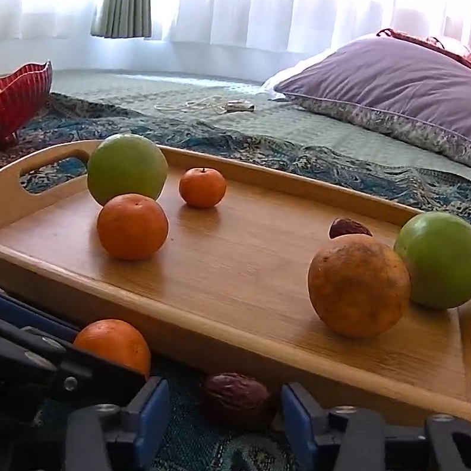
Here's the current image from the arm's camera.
Prompt: Relative to the tangerine at (130,222), is steering to the left a move away from or toward it?
Response: Toward

Prompt: Which vertical edge of the picture, left or right, is nearest to the tangerine at (130,222)?
Response: Left

Prompt: After applying np.flipud to the image, which would appear lower, the large orange at (114,340) or the tangerine at (130,222)?
Response: The tangerine

Prompt: If they were matching objects, which would take up more pixels in this wrist-camera shot, the large orange at (114,340) or the tangerine at (130,222)?
Response: The large orange

Prompt: If the tangerine at (130,222) and the large orange at (114,340) swapped places, would the tangerine at (130,222) look smaller to the camera afterward?
Response: No

Prompt: If objects were handed over in order from the top of the image to the bottom, which of the tangerine at (130,222) or the large orange at (114,340) would be handed over first?
Response: The tangerine

